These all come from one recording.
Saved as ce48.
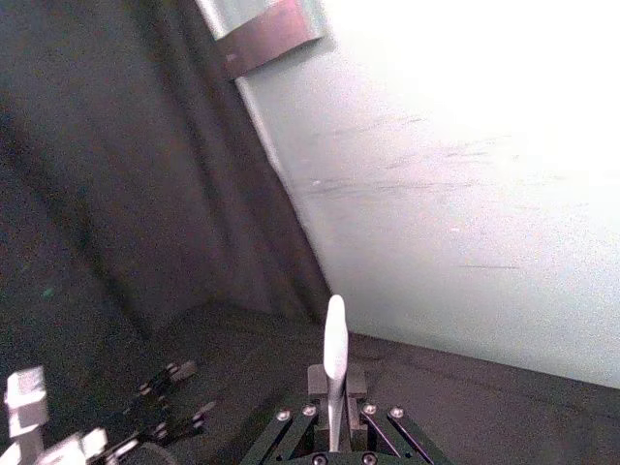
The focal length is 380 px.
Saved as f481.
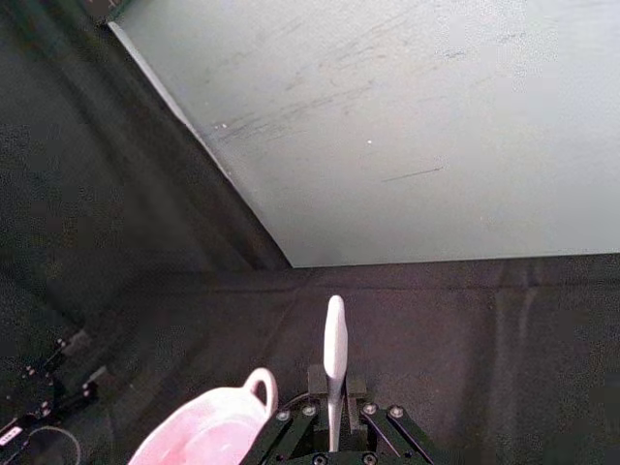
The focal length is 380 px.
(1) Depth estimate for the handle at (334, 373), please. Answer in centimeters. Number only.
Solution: 14.6
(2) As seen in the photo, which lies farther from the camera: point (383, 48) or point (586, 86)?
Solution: point (383, 48)
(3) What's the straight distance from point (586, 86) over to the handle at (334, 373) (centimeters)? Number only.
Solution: 57.9
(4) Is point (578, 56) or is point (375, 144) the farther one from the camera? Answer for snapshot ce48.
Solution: point (375, 144)
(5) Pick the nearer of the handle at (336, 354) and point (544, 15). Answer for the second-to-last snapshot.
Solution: handle at (336, 354)
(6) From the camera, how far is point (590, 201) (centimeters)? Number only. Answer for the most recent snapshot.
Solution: 61.7
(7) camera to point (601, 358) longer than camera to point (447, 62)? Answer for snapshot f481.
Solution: No.
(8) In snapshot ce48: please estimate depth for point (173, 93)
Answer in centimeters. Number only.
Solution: 86.9
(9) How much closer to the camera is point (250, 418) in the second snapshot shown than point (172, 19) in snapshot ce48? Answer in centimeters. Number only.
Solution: 49.8
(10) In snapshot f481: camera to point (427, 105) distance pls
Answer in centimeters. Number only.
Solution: 62.9
